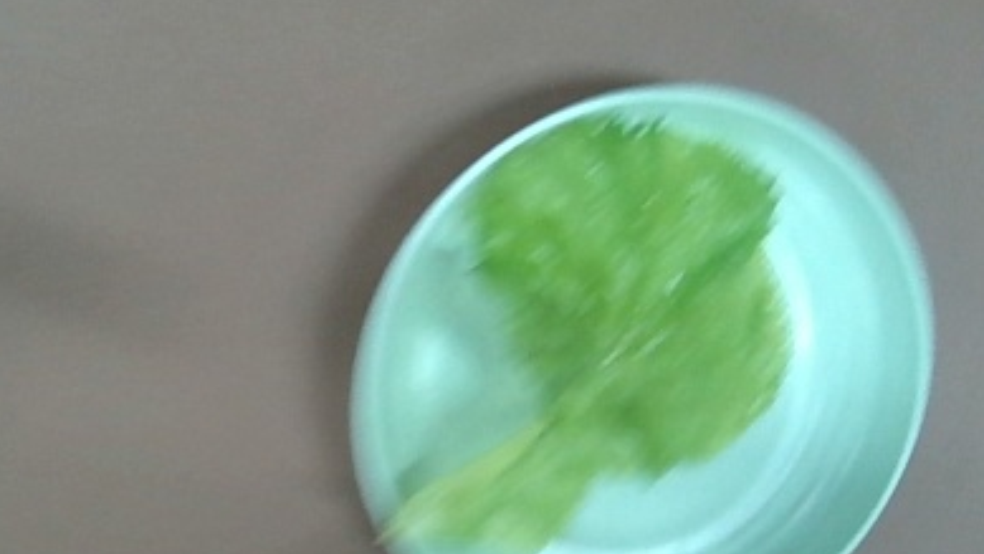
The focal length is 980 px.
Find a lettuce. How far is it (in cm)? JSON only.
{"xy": [621, 231], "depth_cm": 32.1}
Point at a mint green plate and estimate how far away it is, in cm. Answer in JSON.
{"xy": [704, 552], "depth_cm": 36.0}
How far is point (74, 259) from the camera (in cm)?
31.5
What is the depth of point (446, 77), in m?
0.320
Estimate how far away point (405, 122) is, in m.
0.321
